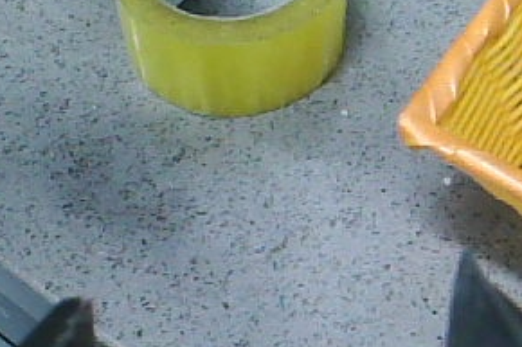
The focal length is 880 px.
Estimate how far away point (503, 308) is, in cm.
10.3
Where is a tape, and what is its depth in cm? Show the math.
Location: (251, 63)
Opposite edges: (117, 3), (344, 3)
Size in pixels = 344 - 117 = 227 px
Physical size: about 10.2 cm
Depth = focal length * physical size / size in pixels = 880 * 10.2 / 227 = 39.5 cm
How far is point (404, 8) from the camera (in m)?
0.457
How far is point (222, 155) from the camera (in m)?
0.399
